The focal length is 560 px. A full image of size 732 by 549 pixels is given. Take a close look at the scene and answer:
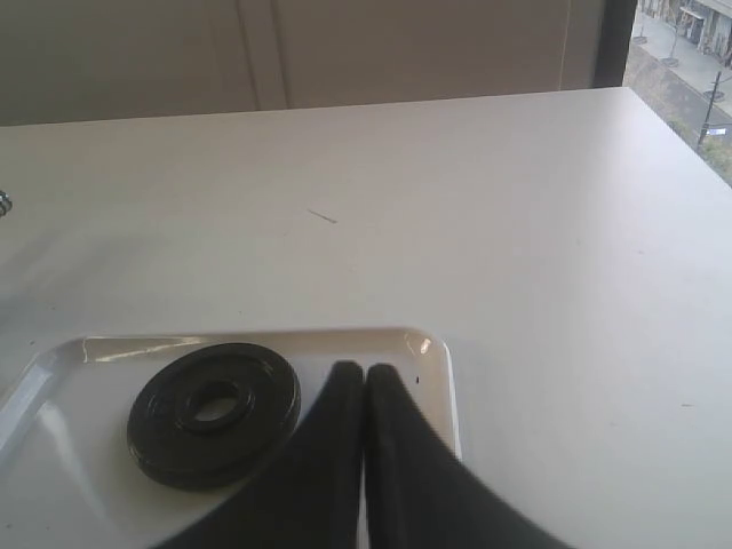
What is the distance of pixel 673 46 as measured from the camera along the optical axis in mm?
2040

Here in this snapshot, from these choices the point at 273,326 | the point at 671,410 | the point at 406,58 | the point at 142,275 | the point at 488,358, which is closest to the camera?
the point at 671,410

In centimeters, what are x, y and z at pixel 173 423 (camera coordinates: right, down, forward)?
(-10.7, 9.8, 31.6)

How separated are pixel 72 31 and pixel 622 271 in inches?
30.38

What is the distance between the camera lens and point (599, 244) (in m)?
0.425

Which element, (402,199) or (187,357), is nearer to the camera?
(187,357)

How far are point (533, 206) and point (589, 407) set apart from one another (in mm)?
213

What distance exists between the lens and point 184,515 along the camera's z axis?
0.280m

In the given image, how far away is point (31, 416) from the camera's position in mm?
342

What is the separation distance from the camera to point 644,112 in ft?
1.992

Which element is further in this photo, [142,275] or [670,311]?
[142,275]

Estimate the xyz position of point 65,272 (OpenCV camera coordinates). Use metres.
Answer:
(-0.249, 0.021, 0.472)

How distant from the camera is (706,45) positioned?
1.978m

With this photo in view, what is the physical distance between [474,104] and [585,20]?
0.254 m

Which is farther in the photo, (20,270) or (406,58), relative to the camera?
(406,58)

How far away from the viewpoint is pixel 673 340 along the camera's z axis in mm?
337

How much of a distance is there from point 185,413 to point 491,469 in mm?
169

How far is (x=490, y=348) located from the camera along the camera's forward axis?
349 millimetres

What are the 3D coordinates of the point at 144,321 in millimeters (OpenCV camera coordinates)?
(-158, 54, 407)

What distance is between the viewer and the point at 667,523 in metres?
0.250

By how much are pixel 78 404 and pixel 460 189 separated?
34.5 centimetres

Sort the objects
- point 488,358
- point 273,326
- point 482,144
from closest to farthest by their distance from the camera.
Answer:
point 488,358, point 273,326, point 482,144

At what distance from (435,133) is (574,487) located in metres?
0.430
